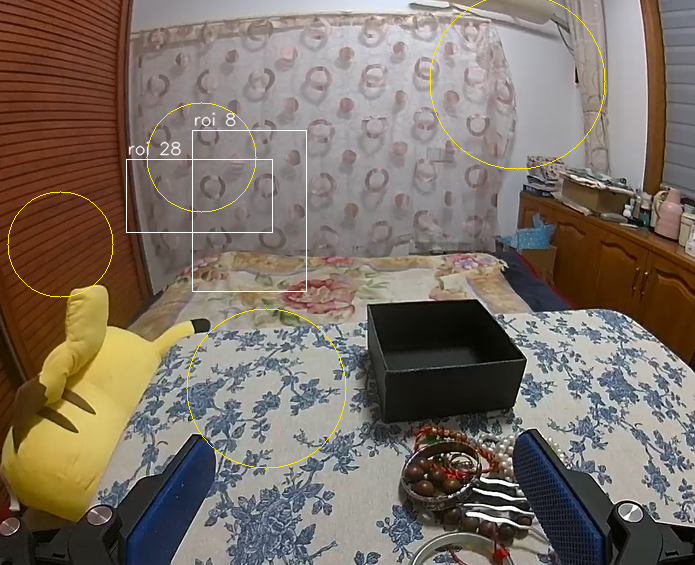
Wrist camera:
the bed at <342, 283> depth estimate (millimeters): 1349
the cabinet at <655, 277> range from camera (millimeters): 1142
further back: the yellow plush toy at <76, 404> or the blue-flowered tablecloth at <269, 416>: yellow plush toy
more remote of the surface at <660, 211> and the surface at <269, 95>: surface at <269, 95>
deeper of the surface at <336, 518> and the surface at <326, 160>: surface at <326, 160>
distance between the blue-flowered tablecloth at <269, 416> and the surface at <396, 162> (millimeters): 2025
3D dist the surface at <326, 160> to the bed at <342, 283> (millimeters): 1037
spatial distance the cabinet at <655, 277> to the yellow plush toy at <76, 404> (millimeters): 1845
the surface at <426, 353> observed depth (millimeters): 405
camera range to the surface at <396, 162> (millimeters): 2125
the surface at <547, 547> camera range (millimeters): 174
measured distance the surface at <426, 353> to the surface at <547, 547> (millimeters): 254
